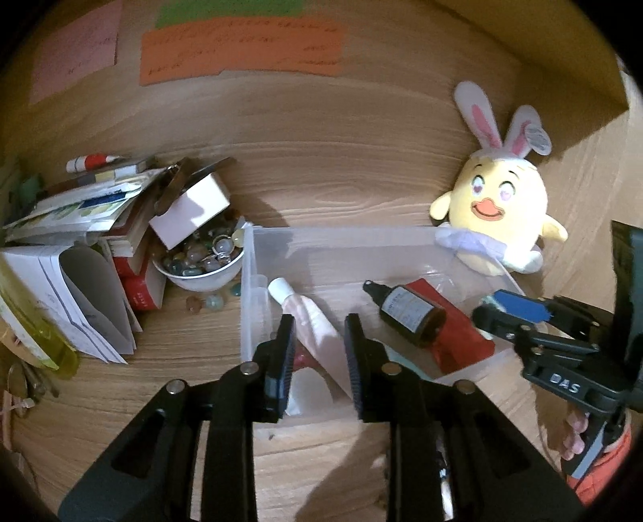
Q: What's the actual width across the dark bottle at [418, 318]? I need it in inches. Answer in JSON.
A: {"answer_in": 1.4}
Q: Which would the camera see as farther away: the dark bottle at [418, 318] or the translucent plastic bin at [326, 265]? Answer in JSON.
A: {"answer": "translucent plastic bin"}
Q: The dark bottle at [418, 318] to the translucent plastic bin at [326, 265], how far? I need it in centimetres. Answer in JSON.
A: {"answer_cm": 10.8}
